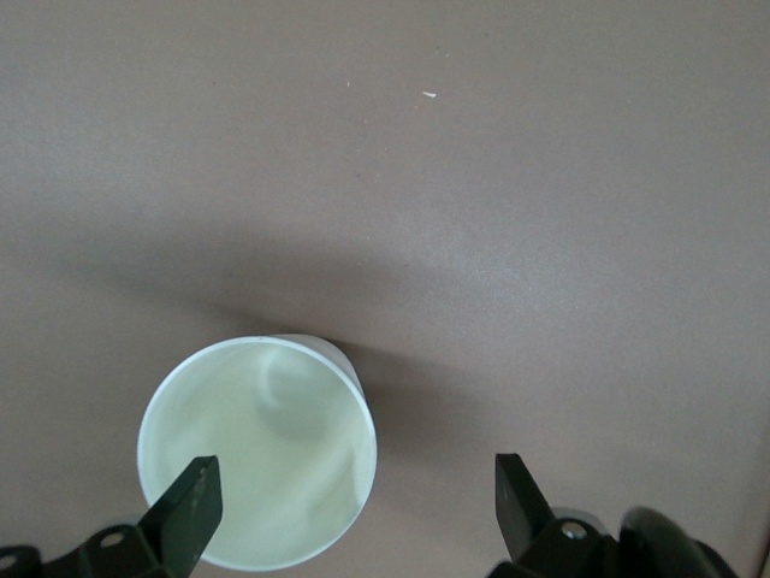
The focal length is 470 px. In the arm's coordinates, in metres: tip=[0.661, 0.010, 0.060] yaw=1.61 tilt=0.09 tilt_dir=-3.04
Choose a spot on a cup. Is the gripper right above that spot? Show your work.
Cup: pixel (273, 403)
Going straight down, the gripper lands at: (357, 460)
Error right in the picture: about -0.045 m
Error up in the picture: about 0.004 m
Picture right, in the arm's axes = (cos(yaw), sin(yaw)) = (cos(1.61), sin(1.61)) = (-0.039, 0.999)
Picture up, in the arm's axes = (-sin(yaw), cos(yaw)) = (-0.999, -0.039)
Move = error right * picture right + error up * picture up = -0.045 * (-0.039, 0.999) + 0.004 * (-0.999, -0.039) = (-0.002, -0.045) m
Target = tip + move = (0.661, 0.010) + (-0.002, -0.045) = (0.659, -0.035) m
Distance to move = sqrt((-0.002)^2 + (-0.045)^2) = 0.045 m
Lined up (within 0.02 m)? 0.045 >= 0.02, so no
